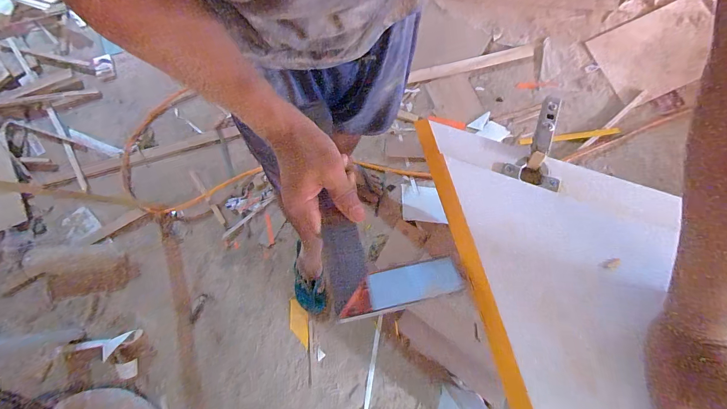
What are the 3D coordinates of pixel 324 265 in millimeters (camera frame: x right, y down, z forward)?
(-134, 213, 1115)

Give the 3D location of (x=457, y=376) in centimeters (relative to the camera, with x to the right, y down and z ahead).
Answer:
(29.3, 53.8, 100.7)

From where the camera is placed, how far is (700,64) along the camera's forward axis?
1264 millimetres

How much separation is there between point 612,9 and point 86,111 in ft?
7.284

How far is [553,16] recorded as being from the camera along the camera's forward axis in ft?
4.504

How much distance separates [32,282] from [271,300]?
0.820m

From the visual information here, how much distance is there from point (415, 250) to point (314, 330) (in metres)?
0.441

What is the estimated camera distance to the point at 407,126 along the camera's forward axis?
1.301 metres

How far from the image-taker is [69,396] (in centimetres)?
108.4

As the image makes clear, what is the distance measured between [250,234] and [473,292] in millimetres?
1011

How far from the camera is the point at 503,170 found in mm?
353

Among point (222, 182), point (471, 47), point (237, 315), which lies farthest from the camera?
point (471, 47)

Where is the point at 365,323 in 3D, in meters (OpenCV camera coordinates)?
(0.007, 0.417, 1.123)

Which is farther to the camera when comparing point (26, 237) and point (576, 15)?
point (576, 15)

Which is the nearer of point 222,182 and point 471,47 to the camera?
point 222,182

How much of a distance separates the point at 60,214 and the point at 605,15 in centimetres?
238.1

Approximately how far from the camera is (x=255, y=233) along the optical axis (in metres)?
1.182

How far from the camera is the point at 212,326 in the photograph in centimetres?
110.8

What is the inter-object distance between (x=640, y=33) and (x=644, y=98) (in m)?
0.320

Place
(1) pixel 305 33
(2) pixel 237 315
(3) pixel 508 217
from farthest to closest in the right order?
(2) pixel 237 315
(1) pixel 305 33
(3) pixel 508 217

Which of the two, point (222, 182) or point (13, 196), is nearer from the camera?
point (222, 182)

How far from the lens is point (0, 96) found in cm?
125.4

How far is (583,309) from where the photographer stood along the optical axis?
0.300 m
